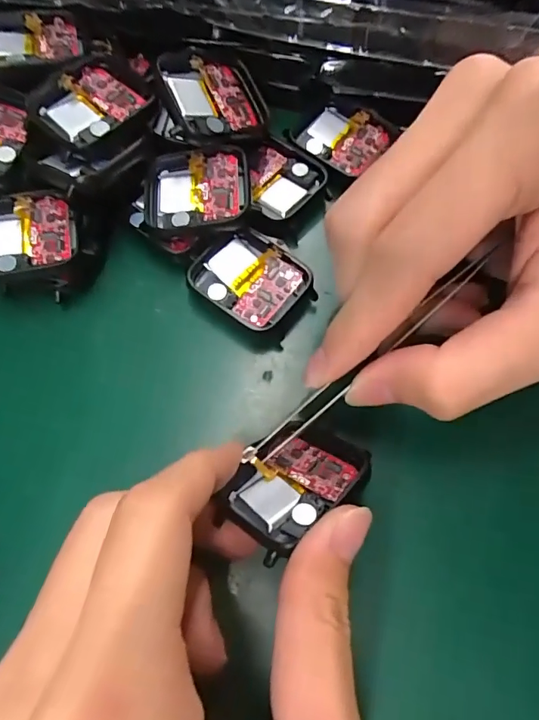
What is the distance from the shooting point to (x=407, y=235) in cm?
12.1

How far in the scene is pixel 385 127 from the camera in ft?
0.70

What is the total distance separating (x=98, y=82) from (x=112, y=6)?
0.113 feet

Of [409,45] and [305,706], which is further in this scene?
[409,45]

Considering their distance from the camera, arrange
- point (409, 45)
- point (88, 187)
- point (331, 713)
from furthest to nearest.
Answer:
1. point (409, 45)
2. point (88, 187)
3. point (331, 713)

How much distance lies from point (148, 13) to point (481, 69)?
0.462ft

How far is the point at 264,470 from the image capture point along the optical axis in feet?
0.49

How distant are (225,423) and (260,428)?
15 mm

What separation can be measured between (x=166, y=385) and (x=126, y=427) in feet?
0.08

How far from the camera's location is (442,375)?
0.13 m

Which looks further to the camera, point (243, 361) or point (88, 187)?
point (243, 361)

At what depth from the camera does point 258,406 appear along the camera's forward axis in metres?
0.19

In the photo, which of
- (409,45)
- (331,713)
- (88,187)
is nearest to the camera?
(331,713)

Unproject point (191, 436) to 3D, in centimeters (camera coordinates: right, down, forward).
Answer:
(-3.2, 3.2, 18.8)

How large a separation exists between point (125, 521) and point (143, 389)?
0.09m

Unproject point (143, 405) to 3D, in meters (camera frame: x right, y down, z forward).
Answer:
(-0.052, 0.019, 0.188)

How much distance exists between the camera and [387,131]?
21.2 cm

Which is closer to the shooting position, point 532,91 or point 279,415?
point 532,91

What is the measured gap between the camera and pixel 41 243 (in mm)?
180

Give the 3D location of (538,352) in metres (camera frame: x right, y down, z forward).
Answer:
(0.073, -0.002, 0.126)

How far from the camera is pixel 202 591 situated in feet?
0.45

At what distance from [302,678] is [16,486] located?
121 millimetres

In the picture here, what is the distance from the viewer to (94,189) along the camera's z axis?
0.17 meters
